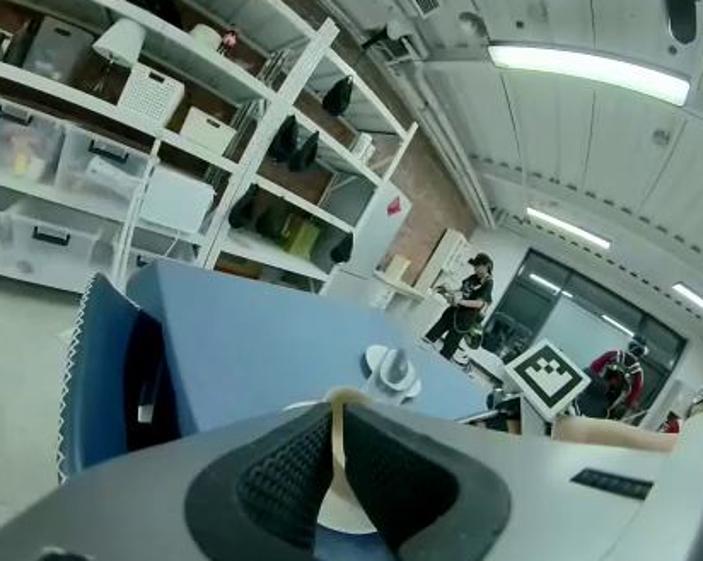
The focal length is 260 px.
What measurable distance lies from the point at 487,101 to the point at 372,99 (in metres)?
1.580

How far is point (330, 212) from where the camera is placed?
217.4 cm

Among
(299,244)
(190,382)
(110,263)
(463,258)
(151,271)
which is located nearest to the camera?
(190,382)

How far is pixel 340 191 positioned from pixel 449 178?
2.232 m

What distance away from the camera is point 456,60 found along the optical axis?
1642mm

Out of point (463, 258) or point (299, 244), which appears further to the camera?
point (463, 258)

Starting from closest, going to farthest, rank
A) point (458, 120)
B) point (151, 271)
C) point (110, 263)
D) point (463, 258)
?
1. point (151, 271)
2. point (110, 263)
3. point (458, 120)
4. point (463, 258)

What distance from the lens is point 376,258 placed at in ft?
7.690

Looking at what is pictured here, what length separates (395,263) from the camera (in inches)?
138.73

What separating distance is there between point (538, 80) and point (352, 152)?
66.78 inches

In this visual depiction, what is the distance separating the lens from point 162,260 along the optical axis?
1.306 feet

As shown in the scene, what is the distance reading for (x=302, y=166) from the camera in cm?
136.0

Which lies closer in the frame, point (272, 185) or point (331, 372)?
point (331, 372)

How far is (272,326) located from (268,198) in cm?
172.7

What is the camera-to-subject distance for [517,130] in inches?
89.72

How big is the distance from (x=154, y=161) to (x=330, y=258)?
1380 mm

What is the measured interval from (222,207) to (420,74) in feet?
6.482

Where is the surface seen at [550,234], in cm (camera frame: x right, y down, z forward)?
(371.7, -84.2, 417.5)

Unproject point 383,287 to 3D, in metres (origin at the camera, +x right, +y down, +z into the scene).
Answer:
(0.345, 0.075, 2.807)

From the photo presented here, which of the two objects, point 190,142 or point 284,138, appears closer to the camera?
point 190,142

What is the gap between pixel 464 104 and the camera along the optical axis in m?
2.434

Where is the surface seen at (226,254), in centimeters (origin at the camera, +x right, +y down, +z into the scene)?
(-95.6, -19.6, 182.8)

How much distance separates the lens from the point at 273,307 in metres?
0.496
